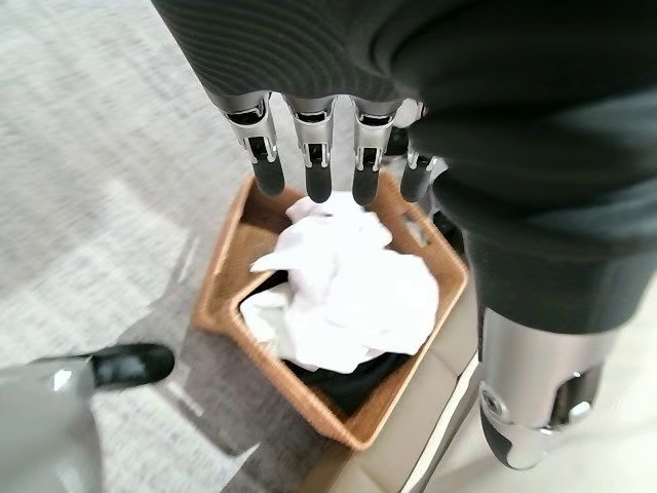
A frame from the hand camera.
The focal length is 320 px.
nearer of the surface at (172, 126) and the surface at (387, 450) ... surface at (387, 450)
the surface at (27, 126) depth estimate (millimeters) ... 552
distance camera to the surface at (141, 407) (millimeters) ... 543
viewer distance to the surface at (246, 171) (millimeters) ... 728
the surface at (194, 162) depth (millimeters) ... 675
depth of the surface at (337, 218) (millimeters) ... 513
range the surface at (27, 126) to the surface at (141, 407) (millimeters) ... 524
